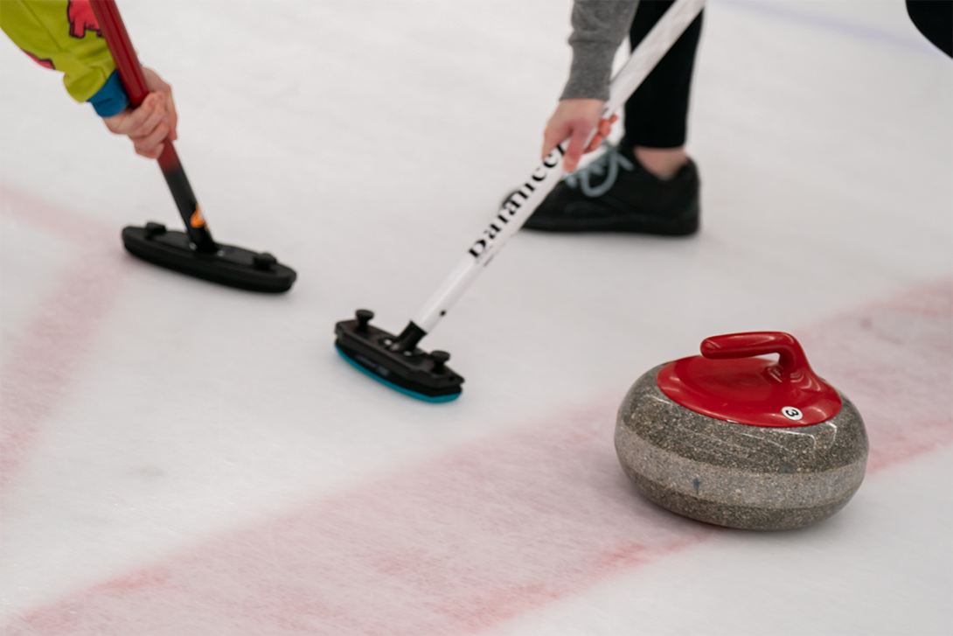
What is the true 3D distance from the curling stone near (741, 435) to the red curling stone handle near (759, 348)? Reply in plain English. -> 0.10 meters
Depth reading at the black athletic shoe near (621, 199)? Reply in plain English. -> 2.45 meters from the camera.
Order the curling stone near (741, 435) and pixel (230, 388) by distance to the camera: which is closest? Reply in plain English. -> the curling stone near (741, 435)
